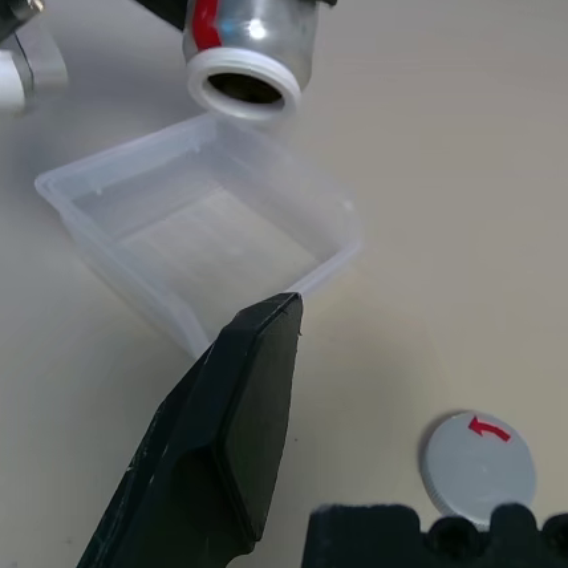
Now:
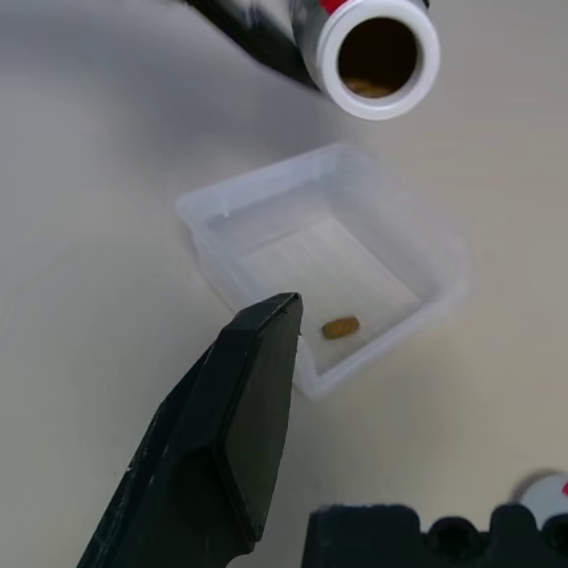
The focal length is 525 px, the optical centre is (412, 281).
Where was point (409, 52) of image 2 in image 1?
moved
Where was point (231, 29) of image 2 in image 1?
moved
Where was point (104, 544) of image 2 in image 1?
on the gripper
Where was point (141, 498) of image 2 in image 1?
on the gripper
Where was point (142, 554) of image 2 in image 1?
on the gripper
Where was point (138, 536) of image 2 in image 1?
on the gripper
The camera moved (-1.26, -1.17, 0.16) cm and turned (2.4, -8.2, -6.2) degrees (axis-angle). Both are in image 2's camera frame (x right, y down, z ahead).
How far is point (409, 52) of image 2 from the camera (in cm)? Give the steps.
In image 1: it moved, so can't triangulate
Depth: about 21.0 cm
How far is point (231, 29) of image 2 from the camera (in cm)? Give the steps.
In image 1: it moved, so can't triangulate
Depth: about 22.2 cm
